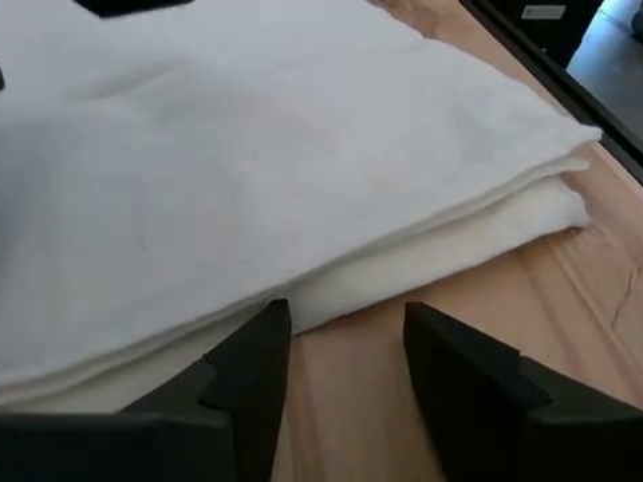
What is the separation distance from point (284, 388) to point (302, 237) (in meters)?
0.038

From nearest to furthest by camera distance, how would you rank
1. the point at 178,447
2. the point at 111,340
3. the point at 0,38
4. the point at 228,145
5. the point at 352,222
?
the point at 178,447, the point at 111,340, the point at 352,222, the point at 228,145, the point at 0,38

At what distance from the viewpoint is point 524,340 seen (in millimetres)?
108

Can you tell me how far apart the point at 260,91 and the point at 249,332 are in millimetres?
102

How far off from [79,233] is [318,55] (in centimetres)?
12.0

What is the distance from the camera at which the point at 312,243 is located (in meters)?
0.110

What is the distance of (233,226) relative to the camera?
115mm

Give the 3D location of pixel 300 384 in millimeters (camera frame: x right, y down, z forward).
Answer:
(-5, 31, 94)

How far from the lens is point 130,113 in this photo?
14.9cm

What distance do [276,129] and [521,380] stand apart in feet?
0.350

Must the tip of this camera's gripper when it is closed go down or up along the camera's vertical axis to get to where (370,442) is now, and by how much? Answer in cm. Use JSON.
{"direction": "down", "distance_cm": 2.1}

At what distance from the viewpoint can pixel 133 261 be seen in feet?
0.351

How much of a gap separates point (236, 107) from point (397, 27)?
102 millimetres

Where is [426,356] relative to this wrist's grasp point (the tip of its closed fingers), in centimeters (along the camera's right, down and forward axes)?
(1.5, 0.4, -2.0)

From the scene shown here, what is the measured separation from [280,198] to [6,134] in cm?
9.6

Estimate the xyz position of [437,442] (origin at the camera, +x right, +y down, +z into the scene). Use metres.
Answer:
(0.023, 0.040, 0.087)

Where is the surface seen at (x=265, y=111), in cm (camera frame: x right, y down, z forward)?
(-1.9, -4.4, 14.9)

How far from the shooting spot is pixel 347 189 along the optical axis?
12.6 centimetres

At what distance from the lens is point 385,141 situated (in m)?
0.143

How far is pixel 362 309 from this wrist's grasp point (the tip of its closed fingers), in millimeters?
5

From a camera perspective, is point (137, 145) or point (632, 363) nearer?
point (632, 363)

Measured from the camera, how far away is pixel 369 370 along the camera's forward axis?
9.8cm

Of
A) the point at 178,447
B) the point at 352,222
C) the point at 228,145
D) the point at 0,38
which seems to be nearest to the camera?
the point at 178,447

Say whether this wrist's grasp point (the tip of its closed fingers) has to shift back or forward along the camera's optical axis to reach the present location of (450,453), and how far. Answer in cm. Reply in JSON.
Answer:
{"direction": "back", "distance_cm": 2.9}

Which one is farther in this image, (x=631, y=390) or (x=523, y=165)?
(x=523, y=165)

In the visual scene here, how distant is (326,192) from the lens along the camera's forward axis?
125 millimetres
